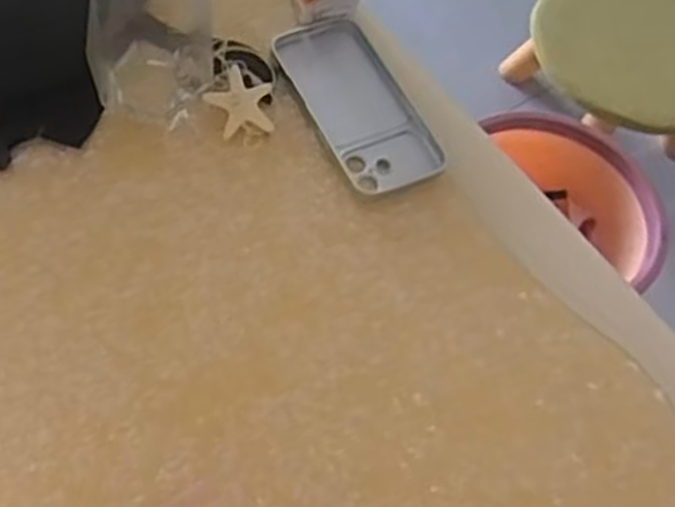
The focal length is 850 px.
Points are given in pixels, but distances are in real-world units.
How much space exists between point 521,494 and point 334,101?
0.987 ft

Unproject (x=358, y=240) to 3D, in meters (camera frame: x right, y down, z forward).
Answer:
(0.012, -0.009, 0.589)

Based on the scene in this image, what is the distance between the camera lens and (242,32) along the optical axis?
2.207ft

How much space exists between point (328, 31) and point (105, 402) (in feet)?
1.119

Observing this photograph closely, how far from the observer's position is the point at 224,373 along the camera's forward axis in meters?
0.529

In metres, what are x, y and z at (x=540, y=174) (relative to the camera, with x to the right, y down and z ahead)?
(0.216, -0.088, 0.983)

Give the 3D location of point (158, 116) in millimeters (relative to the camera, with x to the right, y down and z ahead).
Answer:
(-131, -100, 607)

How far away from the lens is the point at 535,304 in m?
0.585

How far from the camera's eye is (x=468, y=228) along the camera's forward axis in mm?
606

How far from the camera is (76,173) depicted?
0.581 meters

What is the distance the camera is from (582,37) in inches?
45.11

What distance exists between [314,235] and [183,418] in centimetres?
15.6

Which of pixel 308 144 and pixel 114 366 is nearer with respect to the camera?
pixel 114 366

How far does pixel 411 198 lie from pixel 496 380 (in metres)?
0.135

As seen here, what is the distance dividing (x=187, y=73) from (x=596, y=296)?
0.317 metres

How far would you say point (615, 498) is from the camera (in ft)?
1.753

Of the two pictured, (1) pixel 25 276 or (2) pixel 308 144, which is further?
(2) pixel 308 144

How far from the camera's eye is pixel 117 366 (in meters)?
0.517

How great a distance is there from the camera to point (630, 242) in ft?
3.038

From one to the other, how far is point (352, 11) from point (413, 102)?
93 millimetres
